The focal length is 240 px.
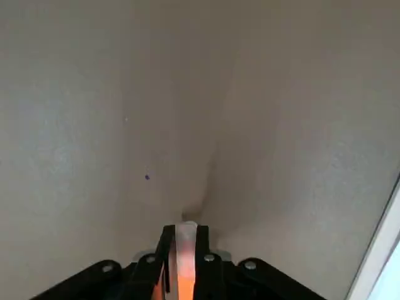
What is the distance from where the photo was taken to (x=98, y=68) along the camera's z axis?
13.8 cm

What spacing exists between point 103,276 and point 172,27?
12.3cm

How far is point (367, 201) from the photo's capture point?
0.147m

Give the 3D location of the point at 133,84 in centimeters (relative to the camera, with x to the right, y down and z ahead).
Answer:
(-3.8, -3.8, 13.9)

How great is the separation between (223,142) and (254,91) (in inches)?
1.31

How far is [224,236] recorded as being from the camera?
0.530 ft

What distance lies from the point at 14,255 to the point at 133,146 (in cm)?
13.0

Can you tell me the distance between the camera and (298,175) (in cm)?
14.6

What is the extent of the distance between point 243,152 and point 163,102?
5.5cm

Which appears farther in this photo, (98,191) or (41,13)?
(98,191)

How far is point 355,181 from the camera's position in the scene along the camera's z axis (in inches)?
5.68

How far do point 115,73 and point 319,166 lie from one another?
130 millimetres

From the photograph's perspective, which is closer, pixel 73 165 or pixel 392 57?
pixel 392 57

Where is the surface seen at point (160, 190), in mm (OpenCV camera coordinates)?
(-25, 26, 156)

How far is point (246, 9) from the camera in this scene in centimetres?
12.4

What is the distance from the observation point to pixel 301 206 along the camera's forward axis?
15.2cm

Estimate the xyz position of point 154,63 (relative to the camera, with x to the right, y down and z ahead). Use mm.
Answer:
(-25, -48, 135)

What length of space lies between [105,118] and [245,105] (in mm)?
83

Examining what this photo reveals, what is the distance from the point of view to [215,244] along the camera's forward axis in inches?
6.46

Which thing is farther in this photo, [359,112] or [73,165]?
[73,165]

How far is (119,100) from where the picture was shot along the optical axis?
0.142 m
